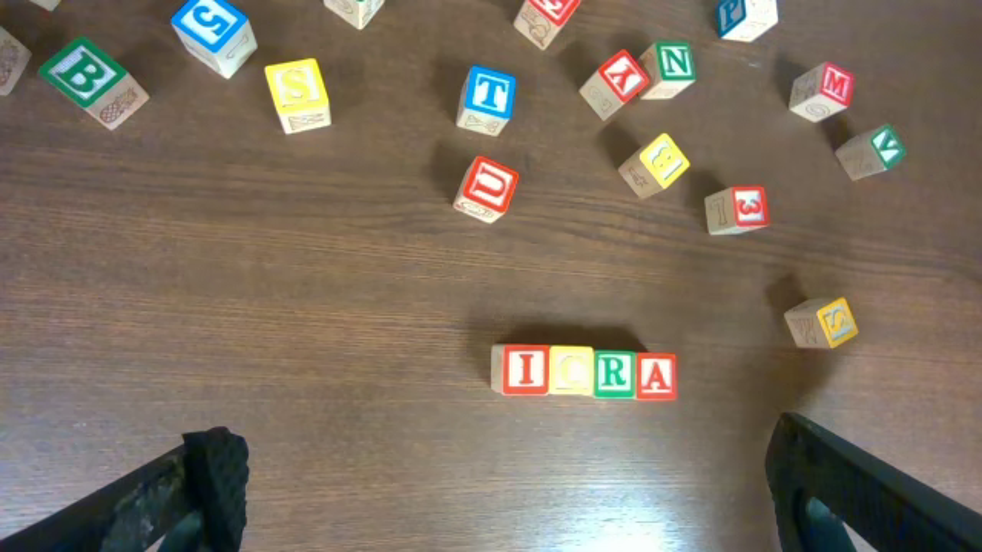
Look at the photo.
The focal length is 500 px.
<question>Loading items starting from the right side of the image, is the block at pixel (83, 71) loaded after or before the cube at pixel (295, 78)?</question>
<answer>after</answer>
<question>Counting pixel columns from the left edge, does the cube at pixel (295, 78) sit in a lower-numbered column than the block at pixel (83, 71)?</question>
<answer>no</answer>
